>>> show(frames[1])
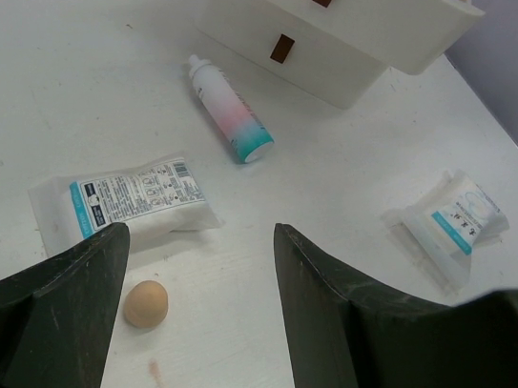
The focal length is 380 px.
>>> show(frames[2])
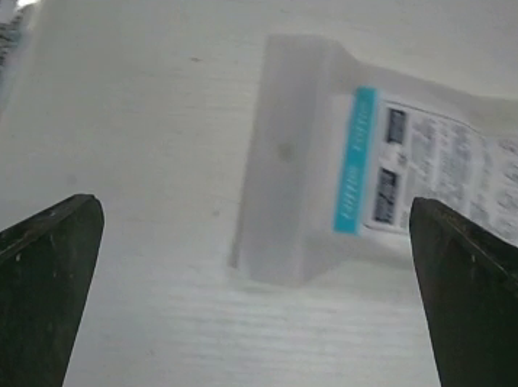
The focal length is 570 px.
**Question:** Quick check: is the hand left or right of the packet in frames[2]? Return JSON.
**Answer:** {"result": "left"}

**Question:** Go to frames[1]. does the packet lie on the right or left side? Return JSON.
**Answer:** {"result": "left"}

